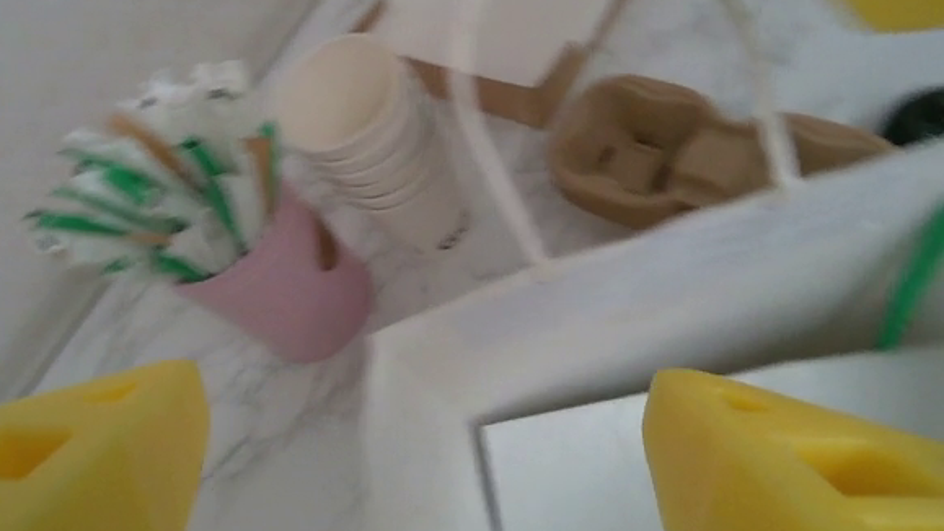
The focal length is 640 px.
Width of the top cup greater than 19cm? Reply YES or NO. NO
Tell me the distance from the viewpoint to the top cup. Answer in a sentence. From where the picture was taken, the top cup is about 41.4cm away.
